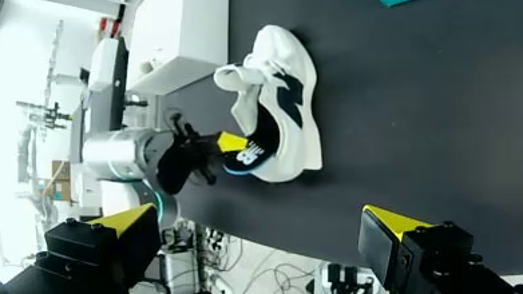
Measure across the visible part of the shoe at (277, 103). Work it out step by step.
Actual size ≈ 13.5 cm
Endpoints: (231, 109), (311, 99)
Apparent size = √((311 - 231)² + (109 - 99)²) = 81 px
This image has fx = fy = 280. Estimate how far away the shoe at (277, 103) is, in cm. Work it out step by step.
Depth = focal length · actual size / apparent size = 280 · 13.5 / 81 = 46.7 cm
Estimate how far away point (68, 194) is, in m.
3.393
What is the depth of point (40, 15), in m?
3.698
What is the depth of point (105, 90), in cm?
175.1
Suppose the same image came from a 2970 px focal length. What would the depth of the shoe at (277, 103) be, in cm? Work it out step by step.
Depth = focal length · actual size / apparent size = 2970 · 13.5 / 81 = 495.0 cm
